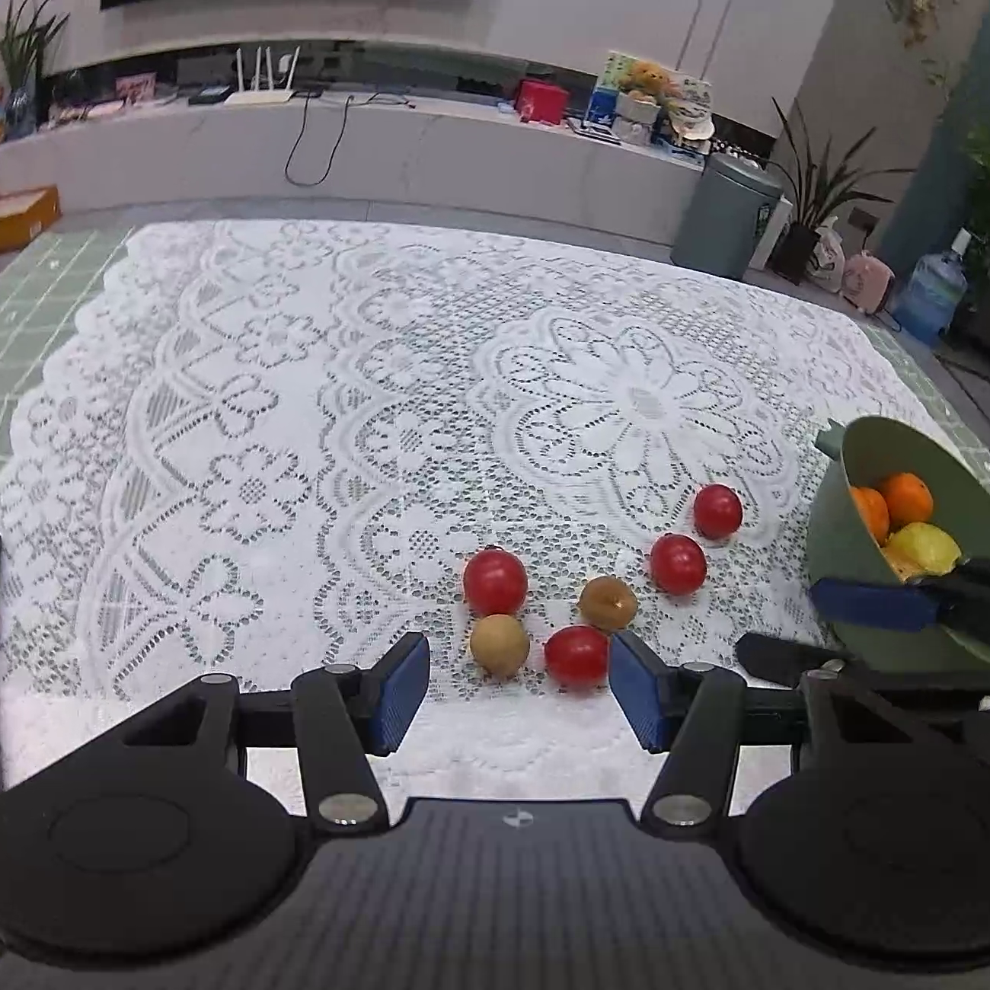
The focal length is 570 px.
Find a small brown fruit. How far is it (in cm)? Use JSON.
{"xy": [609, 603], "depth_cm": 26.7}
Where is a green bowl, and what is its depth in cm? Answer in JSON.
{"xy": [871, 448], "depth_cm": 34.5}
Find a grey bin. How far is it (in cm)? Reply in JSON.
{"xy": [719, 228], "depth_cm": 152.8}
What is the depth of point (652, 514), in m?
0.34
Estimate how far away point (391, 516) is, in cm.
29.6
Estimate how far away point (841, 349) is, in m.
0.60
